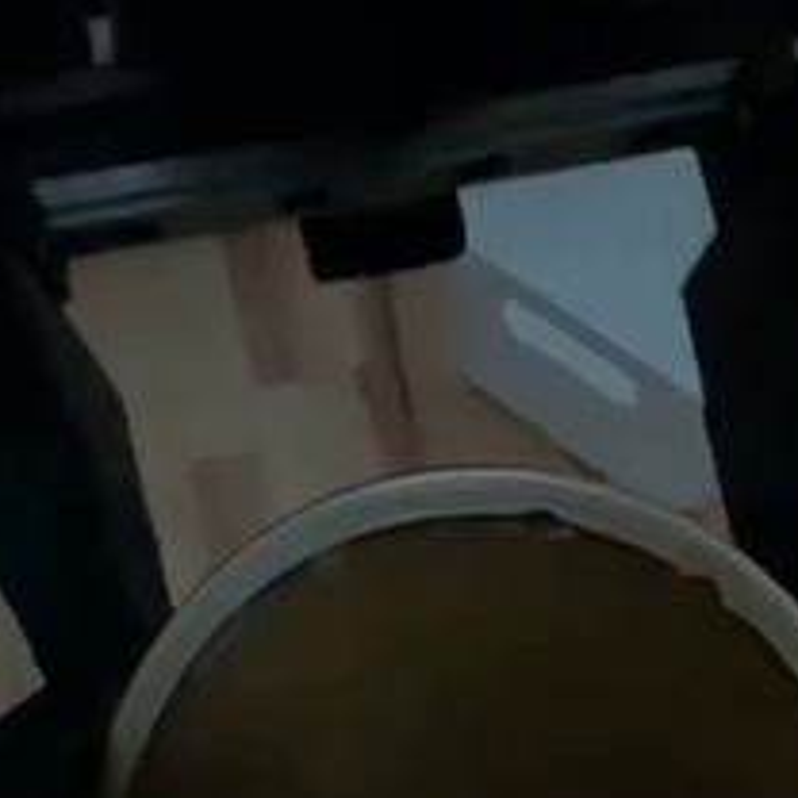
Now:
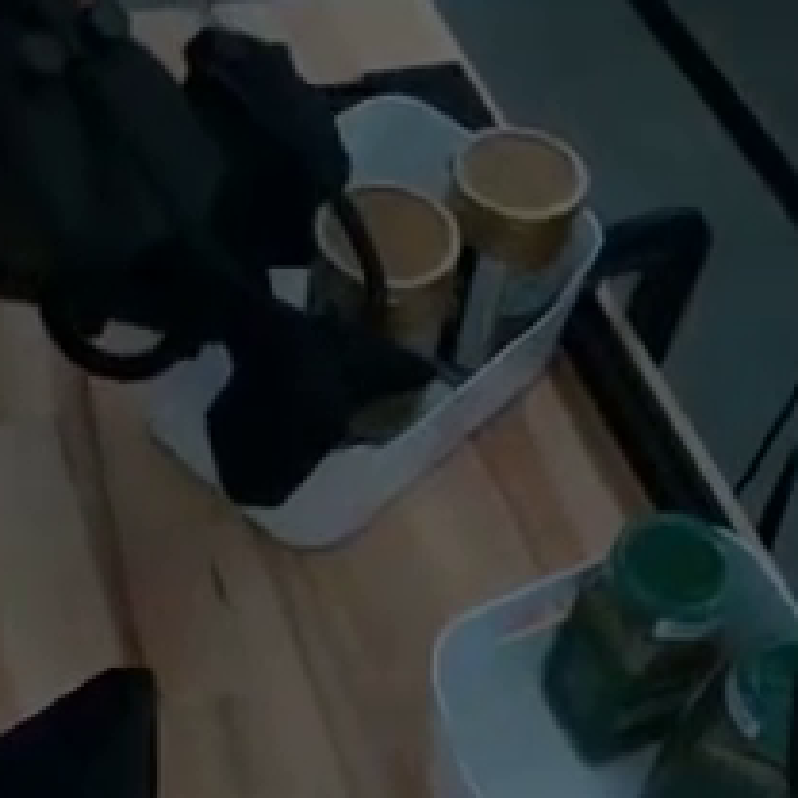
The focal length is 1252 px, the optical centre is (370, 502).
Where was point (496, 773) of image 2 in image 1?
out of view
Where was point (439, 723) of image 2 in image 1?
out of view
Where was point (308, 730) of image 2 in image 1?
hidden
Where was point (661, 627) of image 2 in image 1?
out of view
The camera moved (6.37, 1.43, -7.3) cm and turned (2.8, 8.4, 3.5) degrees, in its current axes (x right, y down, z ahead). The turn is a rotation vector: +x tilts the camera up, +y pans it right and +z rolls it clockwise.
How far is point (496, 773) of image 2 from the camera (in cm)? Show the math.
Same point in image 1: out of view, so can't triangulate
Depth by eye ≈ 48.9 cm
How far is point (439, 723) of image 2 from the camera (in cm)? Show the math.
Same point in image 1: out of view, so can't triangulate
Depth by eye ≈ 43.4 cm
